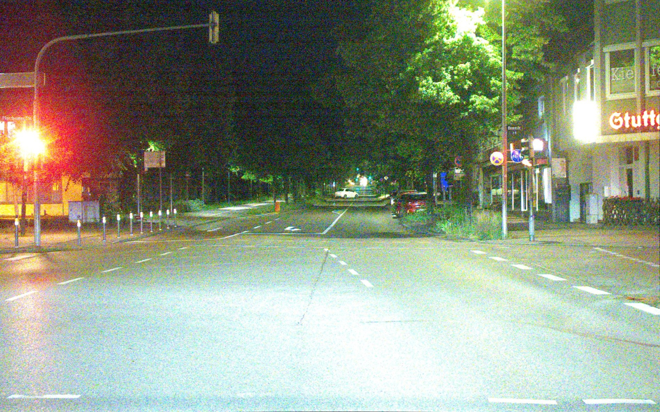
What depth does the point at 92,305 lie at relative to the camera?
50.4ft

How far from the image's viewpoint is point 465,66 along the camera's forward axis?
127ft

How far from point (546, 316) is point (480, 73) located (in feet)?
83.1

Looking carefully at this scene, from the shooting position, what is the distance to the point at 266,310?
14.9 metres

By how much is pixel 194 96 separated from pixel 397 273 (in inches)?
1610

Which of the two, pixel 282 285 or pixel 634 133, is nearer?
pixel 282 285

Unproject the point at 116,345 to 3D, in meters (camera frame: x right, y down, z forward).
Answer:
(-2.06, 1.39, 11.49)

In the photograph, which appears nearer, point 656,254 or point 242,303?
point 242,303

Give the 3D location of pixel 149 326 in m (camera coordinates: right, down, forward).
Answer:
(-1.96, 1.37, 12.97)

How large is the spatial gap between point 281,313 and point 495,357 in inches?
162

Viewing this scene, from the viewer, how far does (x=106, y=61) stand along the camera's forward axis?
199 feet

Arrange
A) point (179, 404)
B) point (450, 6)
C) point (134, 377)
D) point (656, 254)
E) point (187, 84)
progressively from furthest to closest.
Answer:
point (187, 84)
point (450, 6)
point (656, 254)
point (134, 377)
point (179, 404)

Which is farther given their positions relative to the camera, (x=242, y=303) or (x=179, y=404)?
(x=242, y=303)

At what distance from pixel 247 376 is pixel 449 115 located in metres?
31.2

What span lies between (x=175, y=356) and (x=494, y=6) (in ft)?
102

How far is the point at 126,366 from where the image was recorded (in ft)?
33.1

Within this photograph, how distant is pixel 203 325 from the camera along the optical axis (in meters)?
13.1

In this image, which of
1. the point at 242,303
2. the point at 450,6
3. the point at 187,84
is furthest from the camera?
the point at 187,84

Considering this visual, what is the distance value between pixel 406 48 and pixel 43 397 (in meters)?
33.6

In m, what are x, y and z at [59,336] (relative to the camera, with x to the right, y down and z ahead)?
(-2.75, 1.37, 12.10)

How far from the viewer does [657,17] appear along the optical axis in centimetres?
3920

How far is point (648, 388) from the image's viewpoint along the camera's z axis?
9228 millimetres

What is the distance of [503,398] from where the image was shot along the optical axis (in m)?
8.70
